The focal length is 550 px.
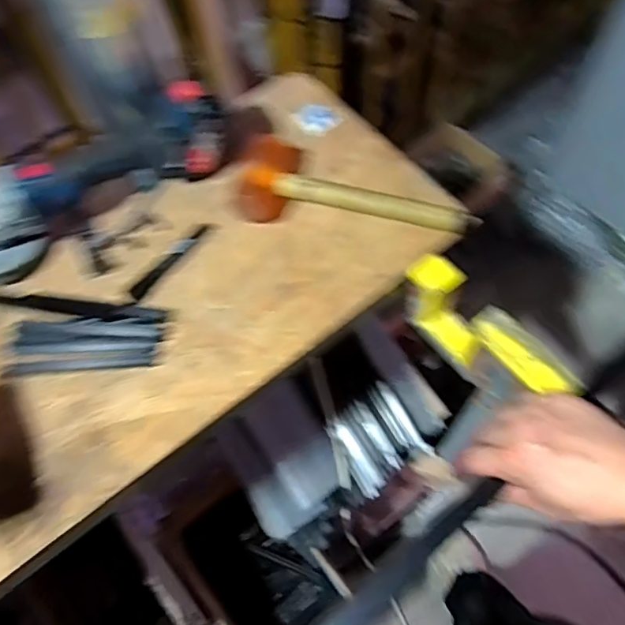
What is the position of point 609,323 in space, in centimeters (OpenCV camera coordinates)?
(87.0, 3.1, 162.5)

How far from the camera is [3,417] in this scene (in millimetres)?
615

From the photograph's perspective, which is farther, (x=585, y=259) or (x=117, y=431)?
(x=585, y=259)

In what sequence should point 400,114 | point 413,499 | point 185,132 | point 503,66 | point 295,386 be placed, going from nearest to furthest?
1. point 185,132
2. point 295,386
3. point 413,499
4. point 400,114
5. point 503,66

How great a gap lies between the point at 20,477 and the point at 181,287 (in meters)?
0.273

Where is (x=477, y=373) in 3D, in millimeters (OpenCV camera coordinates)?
(220, 82, 742)

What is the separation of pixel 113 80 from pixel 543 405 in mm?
638

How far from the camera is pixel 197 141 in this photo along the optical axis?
0.707 meters

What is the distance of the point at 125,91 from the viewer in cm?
72.4

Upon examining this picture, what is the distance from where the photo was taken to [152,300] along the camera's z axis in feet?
2.242

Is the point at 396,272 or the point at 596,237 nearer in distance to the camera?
the point at 396,272

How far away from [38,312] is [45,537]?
0.269 metres

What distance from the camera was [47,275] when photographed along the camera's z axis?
0.700 m

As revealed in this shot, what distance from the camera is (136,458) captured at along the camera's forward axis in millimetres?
595

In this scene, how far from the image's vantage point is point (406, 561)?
1318 millimetres

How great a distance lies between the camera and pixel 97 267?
69.6 centimetres

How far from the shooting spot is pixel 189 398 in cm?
62.5

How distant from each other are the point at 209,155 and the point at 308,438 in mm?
521

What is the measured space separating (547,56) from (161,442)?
195.2 centimetres

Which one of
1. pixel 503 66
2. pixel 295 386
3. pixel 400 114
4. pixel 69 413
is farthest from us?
pixel 503 66

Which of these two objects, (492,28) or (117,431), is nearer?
(117,431)

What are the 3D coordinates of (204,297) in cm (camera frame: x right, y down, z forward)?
(-13.2, -1.9, 67.7)

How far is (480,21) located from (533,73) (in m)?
0.370
